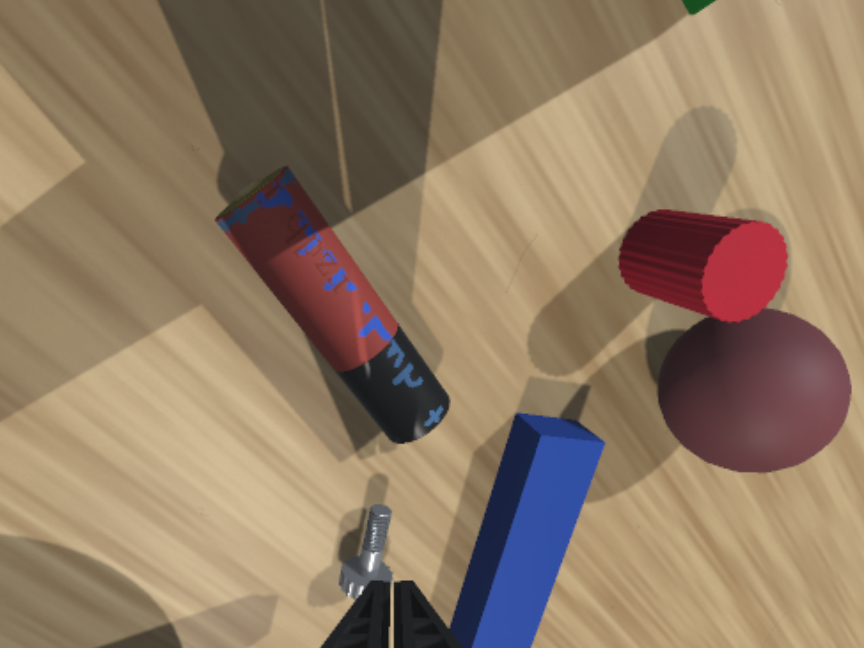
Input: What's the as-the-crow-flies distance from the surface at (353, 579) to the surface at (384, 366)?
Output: about 6.3 cm
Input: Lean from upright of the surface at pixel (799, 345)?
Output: about 39 degrees
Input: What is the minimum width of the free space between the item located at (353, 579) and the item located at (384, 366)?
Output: about 2.1 cm
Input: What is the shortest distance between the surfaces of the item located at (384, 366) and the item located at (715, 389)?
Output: about 5.8 cm
